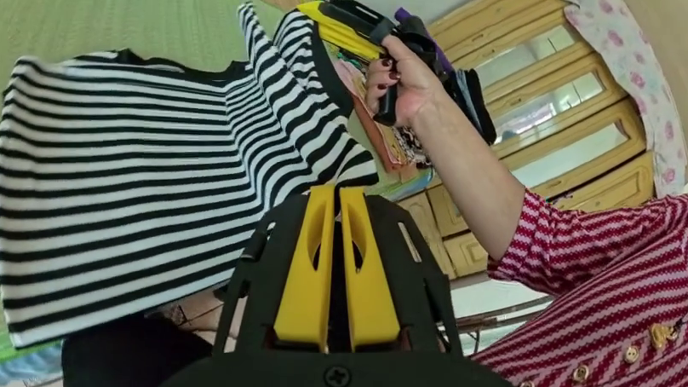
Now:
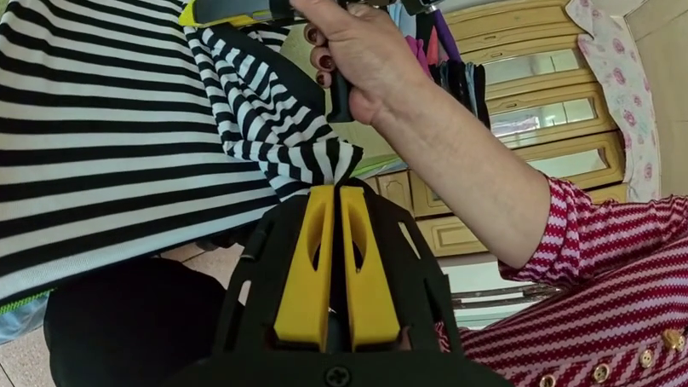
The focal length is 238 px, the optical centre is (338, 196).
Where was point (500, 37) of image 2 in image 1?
[487, 34]
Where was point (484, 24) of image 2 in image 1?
[469, 25]
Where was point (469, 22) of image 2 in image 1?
[453, 28]
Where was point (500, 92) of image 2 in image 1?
[501, 90]
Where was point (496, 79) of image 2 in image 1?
[494, 78]
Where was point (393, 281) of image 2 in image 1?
on the gripper
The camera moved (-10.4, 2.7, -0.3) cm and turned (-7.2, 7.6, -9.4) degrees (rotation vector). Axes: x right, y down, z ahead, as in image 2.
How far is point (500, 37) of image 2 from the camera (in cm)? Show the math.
Match in image 1: (487, 34)
Lens distortion: too large to triangulate
Estimated depth: about 133.9 cm
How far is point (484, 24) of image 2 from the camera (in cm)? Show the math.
Match in image 1: (469, 25)
Lens distortion: too large to triangulate
Estimated depth: about 136.7 cm
